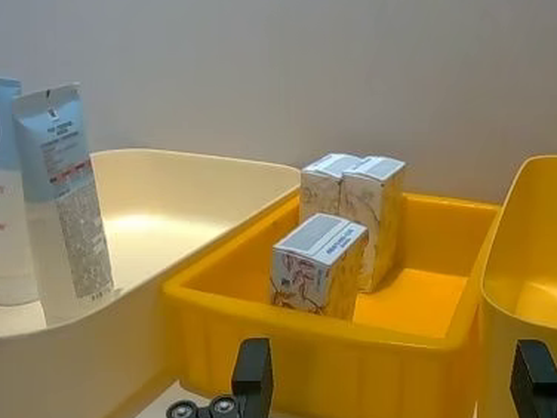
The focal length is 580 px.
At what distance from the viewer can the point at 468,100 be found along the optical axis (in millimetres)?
477

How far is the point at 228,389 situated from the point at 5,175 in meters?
0.238

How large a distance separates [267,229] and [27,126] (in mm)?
172

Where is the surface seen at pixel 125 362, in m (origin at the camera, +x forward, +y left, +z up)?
(0.342, 0.087, -0.088)

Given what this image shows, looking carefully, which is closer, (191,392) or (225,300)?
(225,300)

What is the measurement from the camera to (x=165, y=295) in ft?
1.148

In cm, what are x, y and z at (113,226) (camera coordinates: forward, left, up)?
(63.9, 17.1, -1.9)

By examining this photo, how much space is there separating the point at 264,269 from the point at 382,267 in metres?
0.107

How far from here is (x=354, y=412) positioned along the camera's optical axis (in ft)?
1.044

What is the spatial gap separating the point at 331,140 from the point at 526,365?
1.352 ft

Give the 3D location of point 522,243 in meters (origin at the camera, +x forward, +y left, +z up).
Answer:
(0.450, -0.197, -0.028)

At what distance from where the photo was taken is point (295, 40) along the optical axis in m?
0.538

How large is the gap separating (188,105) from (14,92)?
7.90 inches

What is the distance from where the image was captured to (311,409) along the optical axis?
33.3 cm

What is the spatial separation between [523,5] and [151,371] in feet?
1.237

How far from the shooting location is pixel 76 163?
40.8 centimetres

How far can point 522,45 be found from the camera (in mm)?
445

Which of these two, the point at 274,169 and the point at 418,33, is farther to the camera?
the point at 274,169

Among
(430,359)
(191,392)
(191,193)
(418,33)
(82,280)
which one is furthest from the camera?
(191,193)

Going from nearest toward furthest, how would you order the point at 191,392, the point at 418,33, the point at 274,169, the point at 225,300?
the point at 225,300
the point at 191,392
the point at 418,33
the point at 274,169

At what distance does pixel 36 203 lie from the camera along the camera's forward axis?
15.04 inches

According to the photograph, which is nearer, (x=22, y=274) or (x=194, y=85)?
(x=22, y=274)

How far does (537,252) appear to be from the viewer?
46.6 cm
